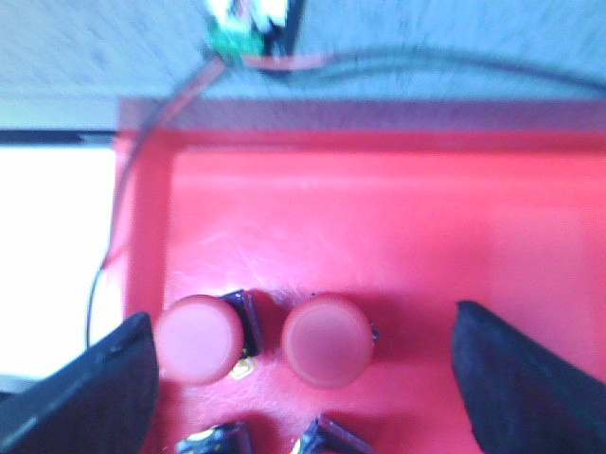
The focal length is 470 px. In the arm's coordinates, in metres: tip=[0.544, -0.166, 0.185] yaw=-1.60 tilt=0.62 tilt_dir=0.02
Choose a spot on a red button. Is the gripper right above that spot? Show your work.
Red button: at (199, 335)
Spot straight below the gripper: (318, 342)
Error right in the picture ≈ -0.050 m
Error up in the picture ≈ 0.004 m
Picture right, in the arm's axes = (cos(yaw), sin(yaw)) = (cos(-1.60), sin(-1.60)) = (-0.029, -1.000)
Picture up, in the arm's axes = (-sin(yaw), cos(yaw)) = (1.000, -0.029)
Move = error right × picture right + error up × picture up = -0.050 × (-0.029, -1.000) + 0.004 × (1.000, -0.029) = (0.005, 0.050) m
Goal = tip + move = (0.544, -0.166) + (0.005, 0.050) = (0.549, -0.116) m
Length of the move = √(0.005² + 0.050²) = 0.050 m
Lined up (within 0.02 m)? 0.050 ≥ 0.02, so no
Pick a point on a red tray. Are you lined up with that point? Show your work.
Red tray: at (402, 218)
Spot straight below the gripper: (318, 342)
Error right in the picture ≈ 0.050 m
Error up in the picture ≈ 0.068 m
Picture right, in the arm's axes = (cos(yaw), sin(yaw)) = (cos(-1.60), sin(-1.60)) = (-0.029, -1.000)
Picture up, in the arm's axes = (-sin(yaw), cos(yaw)) = (1.000, -0.029)
Move = error right × picture right + error up × picture up = 0.050 × (-0.029, -1.000) + 0.068 × (1.000, -0.029) = (0.067, -0.052) m
Goal = tip + move = (0.544, -0.166) + (0.067, -0.052) = (0.611, -0.218) m
Length of the move = √(0.067² + (-0.052)²) = 0.085 m
Lined up (within 0.02 m)? 0.085 ≥ 0.02, so no
